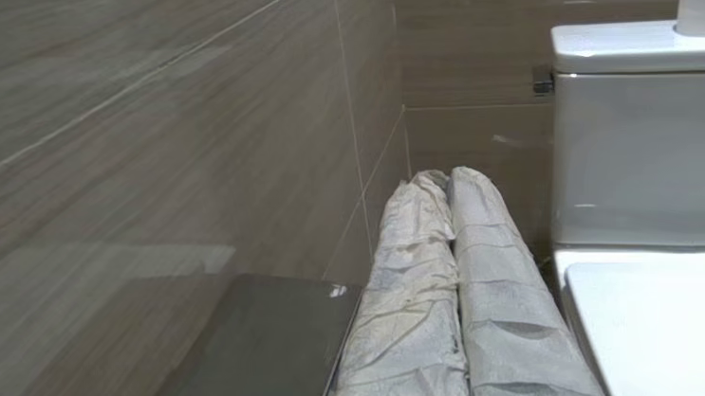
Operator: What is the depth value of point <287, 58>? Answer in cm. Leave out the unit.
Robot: 60.2
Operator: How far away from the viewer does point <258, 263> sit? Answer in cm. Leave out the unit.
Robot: 53.7
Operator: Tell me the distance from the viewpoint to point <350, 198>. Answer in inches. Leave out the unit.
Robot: 32.2
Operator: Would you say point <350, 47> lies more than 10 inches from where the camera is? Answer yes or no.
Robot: yes
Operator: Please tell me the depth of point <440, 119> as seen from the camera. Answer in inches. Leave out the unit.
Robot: 45.6
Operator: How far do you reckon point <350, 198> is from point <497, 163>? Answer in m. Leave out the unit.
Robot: 0.453
